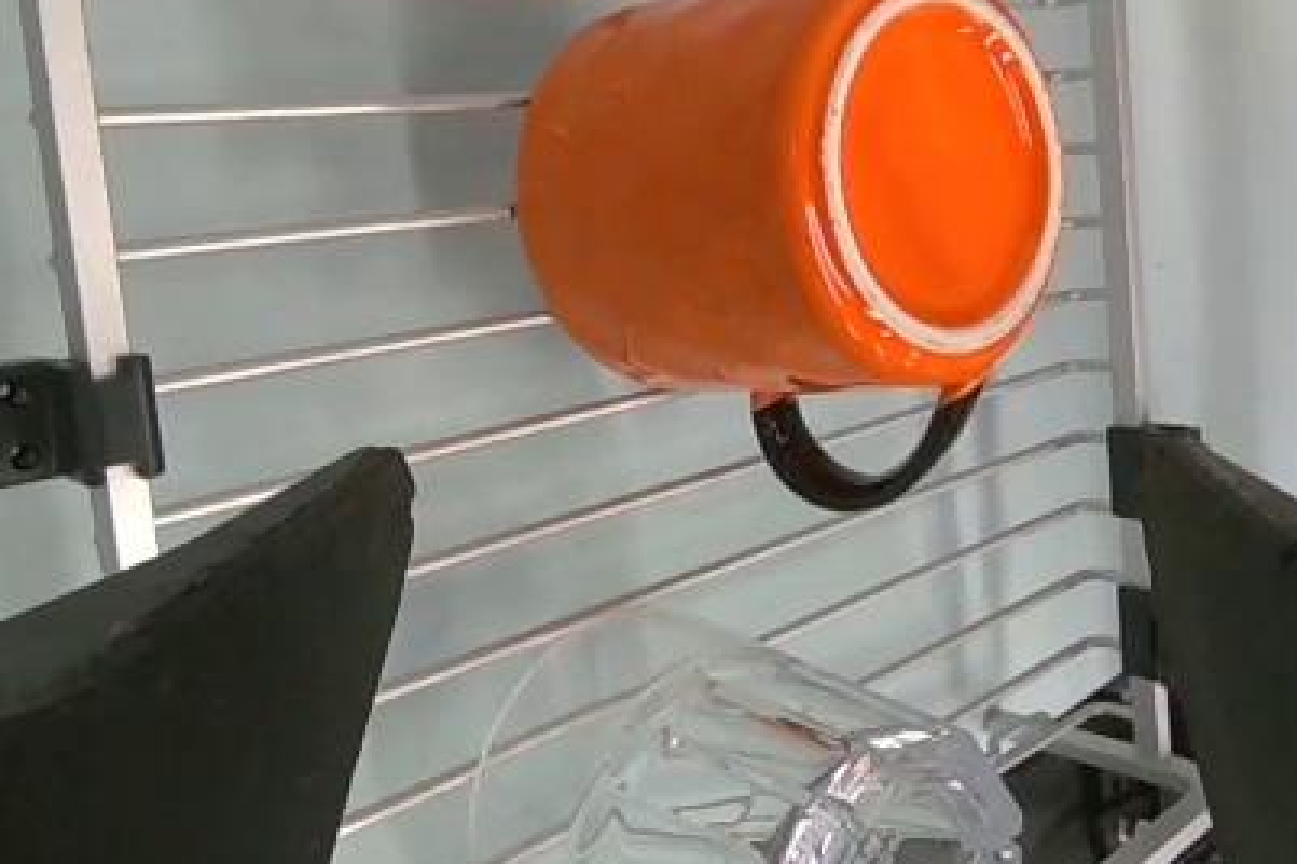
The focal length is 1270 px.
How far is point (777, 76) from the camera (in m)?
0.217
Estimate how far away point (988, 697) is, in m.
0.456
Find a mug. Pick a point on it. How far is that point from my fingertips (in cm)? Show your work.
Where the fingertips would meet: pixel (771, 470), depth ≈ 14.9 cm
Mug: pixel (794, 166), depth ≈ 21.5 cm
Forward = object depth − fingertip depth = 21.5 − 14.9 = 6.6 cm
Right of the fingertips ≈ 0.3 cm
Down from the fingertips ≈ -4.4 cm
Distance = √(forward² + right² + down²) = √(6.6² + 0.3² + (-4.4)²) = 7.9 cm
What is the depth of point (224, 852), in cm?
10.1
